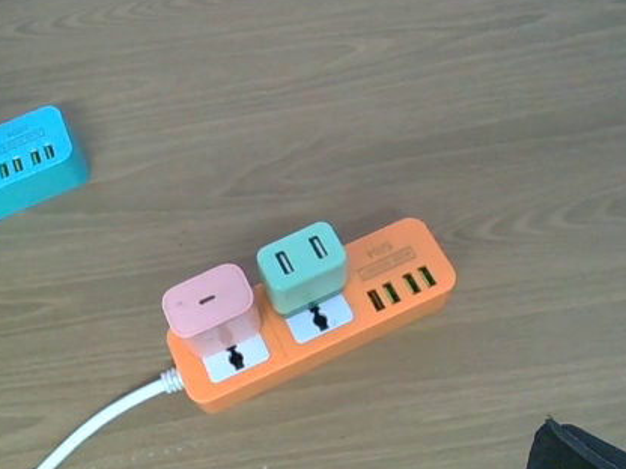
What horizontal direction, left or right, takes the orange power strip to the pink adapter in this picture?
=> Left.
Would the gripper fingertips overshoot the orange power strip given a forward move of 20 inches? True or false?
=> True.
